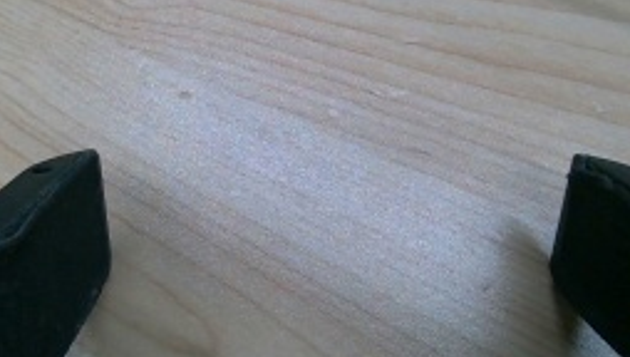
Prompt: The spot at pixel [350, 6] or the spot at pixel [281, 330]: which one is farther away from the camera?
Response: The spot at pixel [350, 6] lies farther out.

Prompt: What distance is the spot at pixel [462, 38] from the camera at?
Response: Looks like 12.5 cm.

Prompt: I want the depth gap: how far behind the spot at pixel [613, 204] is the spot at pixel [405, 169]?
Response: Roughly 3.3 cm farther from the camera.

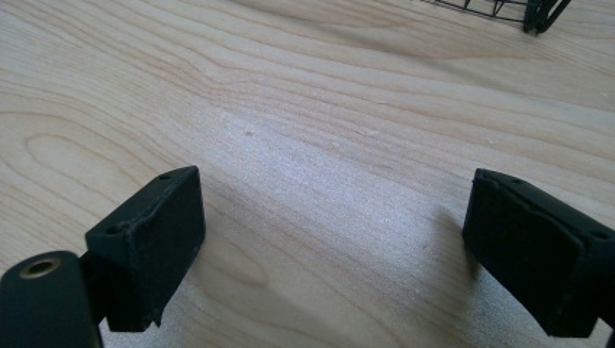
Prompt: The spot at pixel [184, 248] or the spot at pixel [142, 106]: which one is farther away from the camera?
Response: The spot at pixel [142, 106] lies farther out.

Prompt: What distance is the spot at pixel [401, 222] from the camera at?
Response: Looks like 10.2 cm.

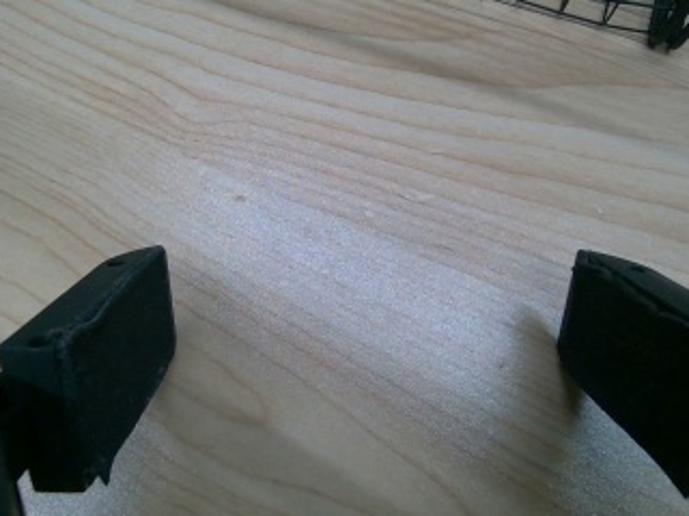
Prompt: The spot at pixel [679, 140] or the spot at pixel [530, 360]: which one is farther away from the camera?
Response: The spot at pixel [679, 140] lies farther out.

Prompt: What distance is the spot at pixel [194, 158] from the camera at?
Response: Looks like 12.2 cm.

